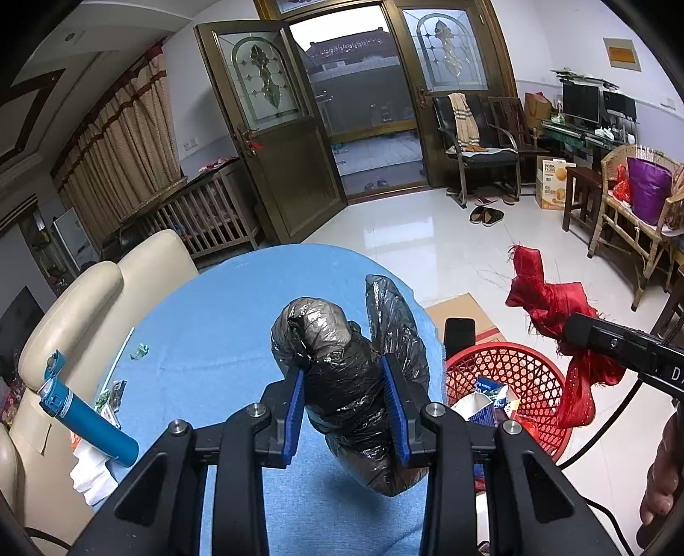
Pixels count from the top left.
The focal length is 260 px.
### How far off is point (243, 184) from whoever took this picture in cm?
Point (243, 184) sits about 202 cm away.

### Point (391, 391) is how far from the camera in cm?
It's 9 cm away.

### Is point (131, 285) nearer the camera than point (255, 223) is? True or false?
true

### So how far is point (243, 184) from point (255, 223) in cm?
Straight line: 36 cm.

